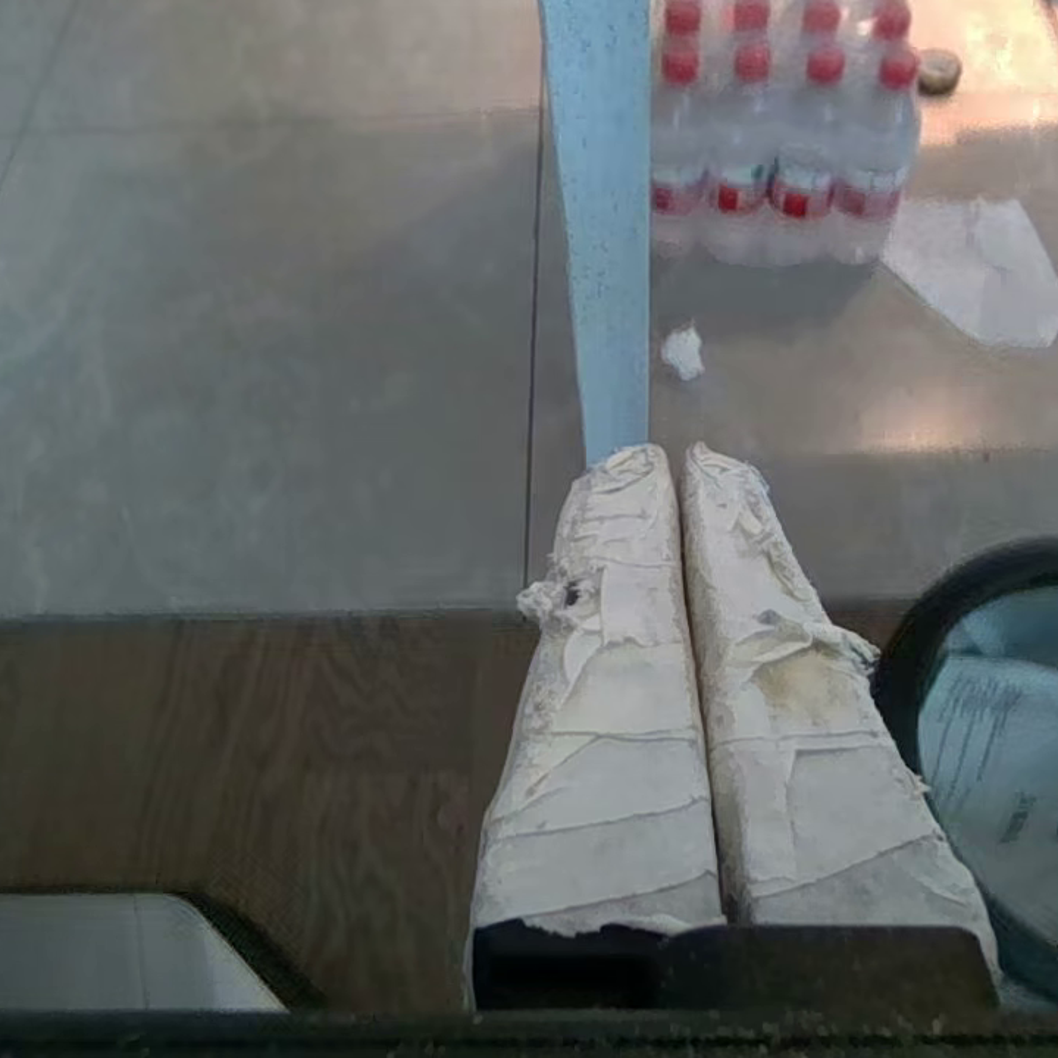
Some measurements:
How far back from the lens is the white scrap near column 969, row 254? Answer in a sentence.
The estimated depth of the white scrap near column 969, row 254 from the camera is 97.7 centimetres.
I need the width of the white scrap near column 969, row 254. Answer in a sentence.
The white scrap near column 969, row 254 is approximately 16.5 centimetres in width.
